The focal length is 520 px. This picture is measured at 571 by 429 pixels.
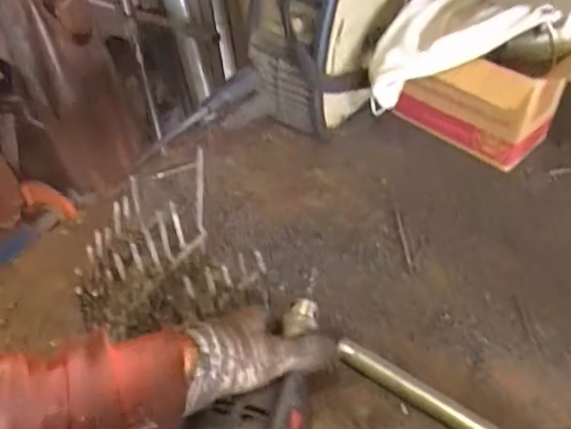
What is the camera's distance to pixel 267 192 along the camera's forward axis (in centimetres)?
69.9

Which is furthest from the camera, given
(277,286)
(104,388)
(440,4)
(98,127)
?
(98,127)

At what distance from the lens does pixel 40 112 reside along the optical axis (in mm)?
1262

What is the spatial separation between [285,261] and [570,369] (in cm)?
31.9

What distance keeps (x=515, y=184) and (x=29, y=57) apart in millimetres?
927

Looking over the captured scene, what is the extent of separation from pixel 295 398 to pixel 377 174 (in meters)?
0.35

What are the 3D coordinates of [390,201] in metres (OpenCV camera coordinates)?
(0.135, -0.017, 0.670)

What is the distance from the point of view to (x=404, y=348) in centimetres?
54.2

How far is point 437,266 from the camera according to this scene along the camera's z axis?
611 mm

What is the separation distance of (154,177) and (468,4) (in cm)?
47.2

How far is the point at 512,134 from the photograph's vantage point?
652 mm

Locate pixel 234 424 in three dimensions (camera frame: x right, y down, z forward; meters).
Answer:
(-0.040, 0.167, 0.422)

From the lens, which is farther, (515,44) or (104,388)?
(515,44)

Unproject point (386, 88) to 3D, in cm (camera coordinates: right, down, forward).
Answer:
(13.1, -16.4, 67.0)

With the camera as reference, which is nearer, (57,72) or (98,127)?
(57,72)

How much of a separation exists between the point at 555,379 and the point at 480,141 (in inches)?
12.67

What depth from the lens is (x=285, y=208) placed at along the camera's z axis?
688 millimetres

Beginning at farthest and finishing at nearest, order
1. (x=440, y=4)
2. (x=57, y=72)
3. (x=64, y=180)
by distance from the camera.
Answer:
(x=64, y=180)
(x=57, y=72)
(x=440, y=4)

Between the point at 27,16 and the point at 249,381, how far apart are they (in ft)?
2.67

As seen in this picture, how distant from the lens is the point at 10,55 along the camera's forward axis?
1077mm

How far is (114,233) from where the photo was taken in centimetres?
56.7

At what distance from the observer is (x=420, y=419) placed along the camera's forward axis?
0.49 meters

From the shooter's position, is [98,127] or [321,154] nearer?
[321,154]
